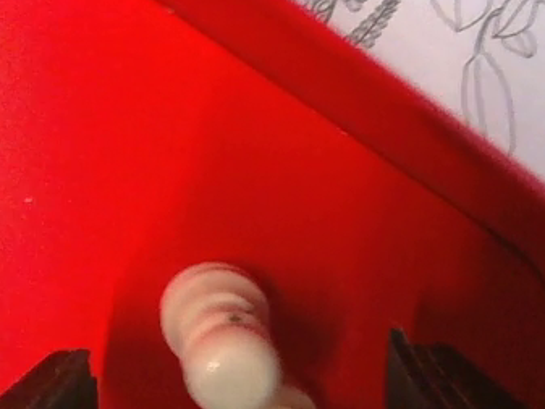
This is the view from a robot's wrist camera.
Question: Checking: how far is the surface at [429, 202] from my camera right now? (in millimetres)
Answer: 113 millimetres

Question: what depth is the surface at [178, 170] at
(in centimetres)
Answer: 10.4 centimetres

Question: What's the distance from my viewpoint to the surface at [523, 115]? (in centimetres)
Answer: 11.8 centimetres

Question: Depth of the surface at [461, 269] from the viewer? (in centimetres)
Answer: 11.7 centimetres

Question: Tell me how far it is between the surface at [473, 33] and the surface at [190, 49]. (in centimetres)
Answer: 4.7 centimetres

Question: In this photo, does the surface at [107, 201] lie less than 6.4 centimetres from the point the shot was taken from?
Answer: no

